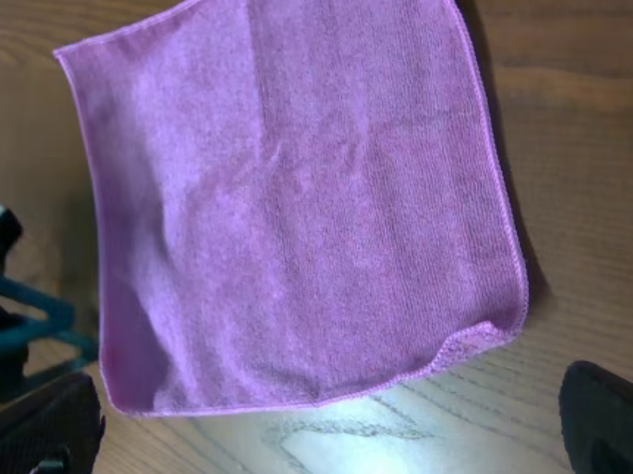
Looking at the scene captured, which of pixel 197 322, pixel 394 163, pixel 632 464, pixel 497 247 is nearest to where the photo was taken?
pixel 632 464

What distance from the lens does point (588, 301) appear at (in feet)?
0.74

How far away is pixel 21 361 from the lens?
1.194 ft

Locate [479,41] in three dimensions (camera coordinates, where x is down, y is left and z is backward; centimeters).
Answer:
(-10.6, -8.9, -25.5)

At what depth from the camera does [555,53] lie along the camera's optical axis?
23.6 centimetres

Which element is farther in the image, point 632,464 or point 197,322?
point 197,322

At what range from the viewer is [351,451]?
28.2 centimetres

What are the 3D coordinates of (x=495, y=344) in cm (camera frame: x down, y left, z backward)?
(5.4, -9.0, -24.0)

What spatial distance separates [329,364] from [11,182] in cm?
38.1

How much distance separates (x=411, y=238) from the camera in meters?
0.27

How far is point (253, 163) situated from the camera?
32.4cm

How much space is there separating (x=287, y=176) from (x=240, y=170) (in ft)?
0.13

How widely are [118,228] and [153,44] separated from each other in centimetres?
15.0

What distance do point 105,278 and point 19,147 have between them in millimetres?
195

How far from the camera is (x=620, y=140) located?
8.72 inches

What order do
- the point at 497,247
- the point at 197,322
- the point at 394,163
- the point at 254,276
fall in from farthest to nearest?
the point at 197,322 > the point at 254,276 > the point at 394,163 > the point at 497,247

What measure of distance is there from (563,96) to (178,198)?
26.1cm

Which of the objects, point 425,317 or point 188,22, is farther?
point 188,22

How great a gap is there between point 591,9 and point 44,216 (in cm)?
44.9

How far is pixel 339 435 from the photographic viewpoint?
0.938 feet

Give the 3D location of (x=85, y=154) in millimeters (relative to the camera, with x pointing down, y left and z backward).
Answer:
(-72, 201, -414)

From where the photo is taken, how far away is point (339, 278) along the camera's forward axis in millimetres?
290

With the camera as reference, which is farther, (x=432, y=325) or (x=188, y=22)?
(x=188, y=22)
